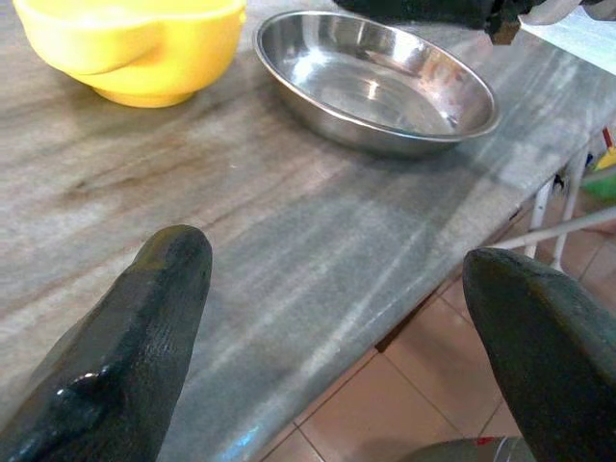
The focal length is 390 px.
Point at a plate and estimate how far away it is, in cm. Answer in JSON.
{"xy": [376, 83], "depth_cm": 28.5}
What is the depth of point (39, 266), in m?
0.135
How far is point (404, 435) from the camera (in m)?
0.838
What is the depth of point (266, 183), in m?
0.191
